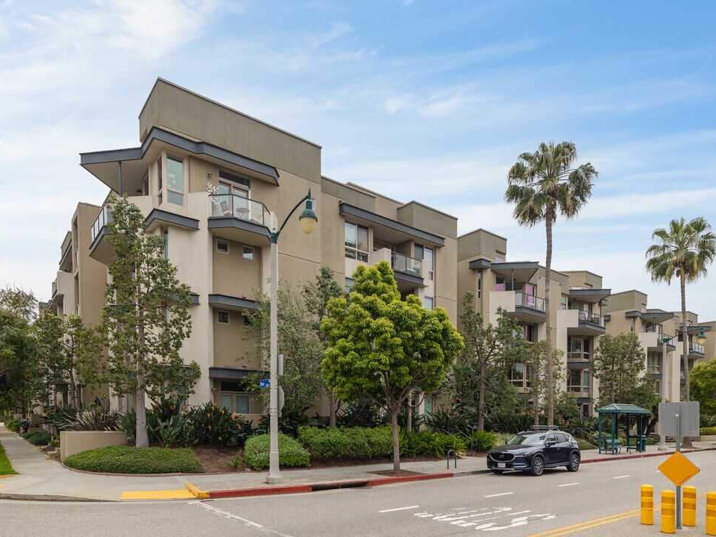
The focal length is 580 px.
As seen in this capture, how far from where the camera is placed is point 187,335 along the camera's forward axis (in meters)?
19.3

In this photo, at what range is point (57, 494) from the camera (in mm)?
13102

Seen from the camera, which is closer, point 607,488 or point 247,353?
point 607,488

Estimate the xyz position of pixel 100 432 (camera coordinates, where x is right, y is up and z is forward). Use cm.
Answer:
(-856, -546, 1893)

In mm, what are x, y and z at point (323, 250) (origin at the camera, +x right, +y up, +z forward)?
(-1657, 870, 27415)

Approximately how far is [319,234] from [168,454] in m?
12.7

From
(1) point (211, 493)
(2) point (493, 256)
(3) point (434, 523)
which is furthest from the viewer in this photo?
(2) point (493, 256)

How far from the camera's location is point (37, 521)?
35.1ft

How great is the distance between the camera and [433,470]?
1998 centimetres

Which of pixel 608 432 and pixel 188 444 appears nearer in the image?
pixel 188 444

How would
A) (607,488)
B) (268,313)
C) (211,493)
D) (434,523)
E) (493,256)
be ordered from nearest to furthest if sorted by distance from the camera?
(434,523), (211,493), (607,488), (268,313), (493,256)

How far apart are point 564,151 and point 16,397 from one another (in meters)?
30.3

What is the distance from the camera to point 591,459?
27.1 meters

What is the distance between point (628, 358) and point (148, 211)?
3242 cm

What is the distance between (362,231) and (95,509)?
66.5 feet

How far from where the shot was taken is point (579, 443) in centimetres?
3284

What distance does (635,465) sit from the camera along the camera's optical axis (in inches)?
996

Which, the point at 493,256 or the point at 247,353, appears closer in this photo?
the point at 247,353

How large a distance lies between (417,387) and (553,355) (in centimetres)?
1803

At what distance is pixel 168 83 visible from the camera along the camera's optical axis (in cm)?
2189

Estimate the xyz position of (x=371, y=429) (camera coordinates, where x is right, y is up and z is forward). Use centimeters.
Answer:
(52, -618, 2212)

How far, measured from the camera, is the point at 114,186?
26.2 metres

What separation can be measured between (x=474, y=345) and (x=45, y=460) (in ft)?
60.6
